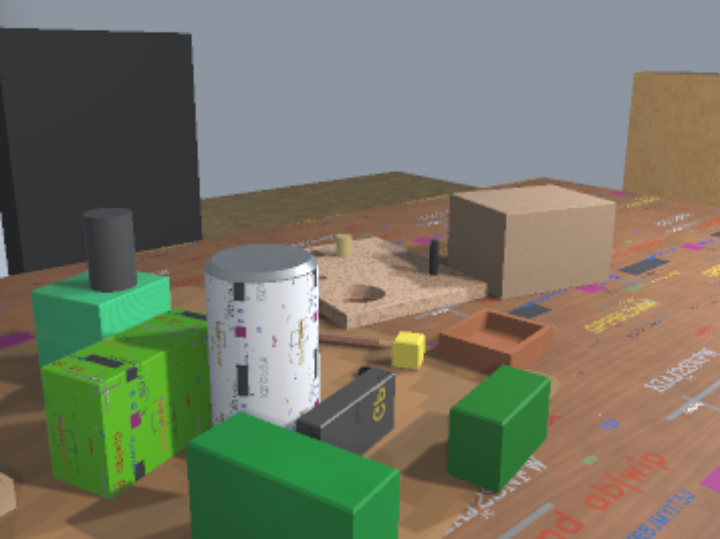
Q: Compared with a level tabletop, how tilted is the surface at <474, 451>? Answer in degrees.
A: 90°
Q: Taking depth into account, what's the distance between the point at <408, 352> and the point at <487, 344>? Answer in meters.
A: 0.062 m
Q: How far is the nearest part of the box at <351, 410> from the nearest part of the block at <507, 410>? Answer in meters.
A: 0.053 m
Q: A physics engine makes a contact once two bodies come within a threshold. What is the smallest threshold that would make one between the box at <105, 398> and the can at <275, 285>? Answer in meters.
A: 0.007 m
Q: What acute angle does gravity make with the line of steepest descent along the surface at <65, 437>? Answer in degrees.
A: 0°
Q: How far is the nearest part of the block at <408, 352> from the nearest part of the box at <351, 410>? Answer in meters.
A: 0.083 m
